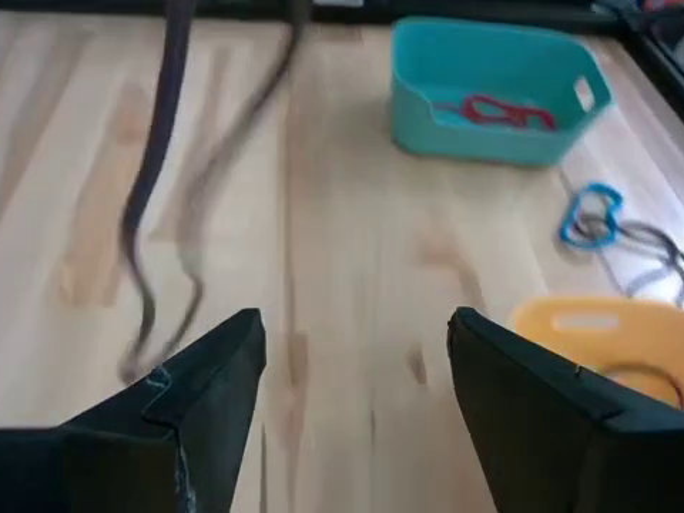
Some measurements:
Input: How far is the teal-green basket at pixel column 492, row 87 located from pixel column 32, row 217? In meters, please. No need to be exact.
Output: 0.37
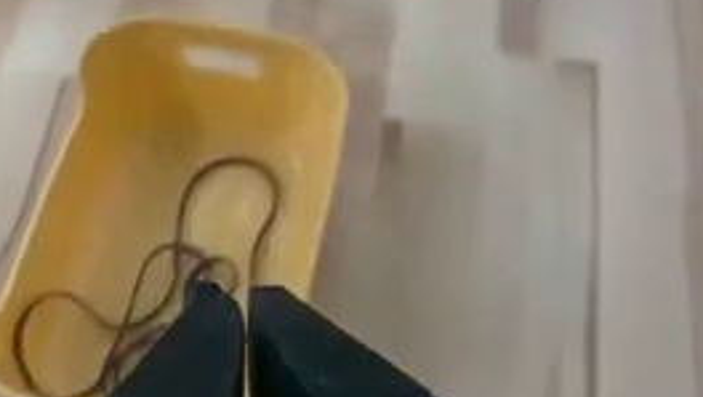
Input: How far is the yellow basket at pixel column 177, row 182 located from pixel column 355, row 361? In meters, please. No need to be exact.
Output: 0.28
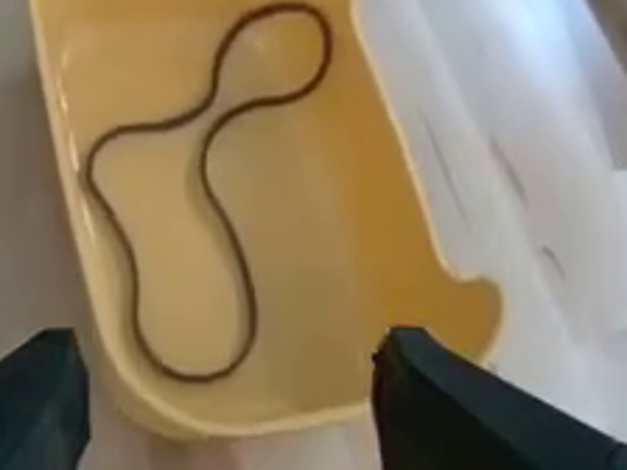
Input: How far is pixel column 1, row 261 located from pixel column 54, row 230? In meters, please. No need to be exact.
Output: 0.02
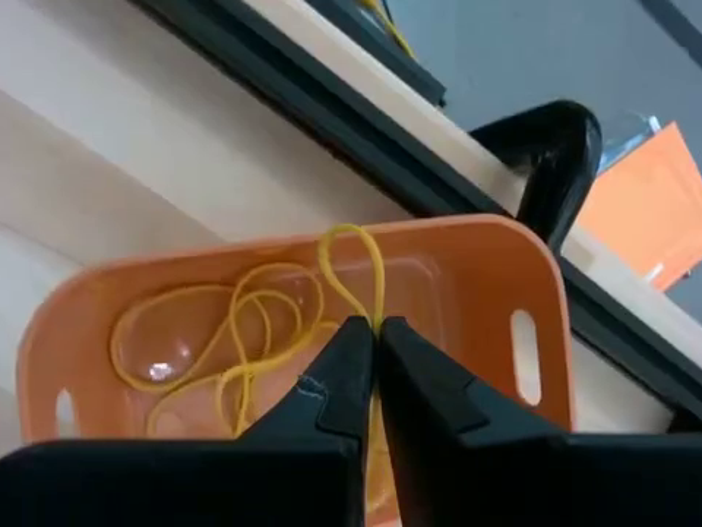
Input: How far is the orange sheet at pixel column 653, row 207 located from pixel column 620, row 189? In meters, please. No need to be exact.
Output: 0.09
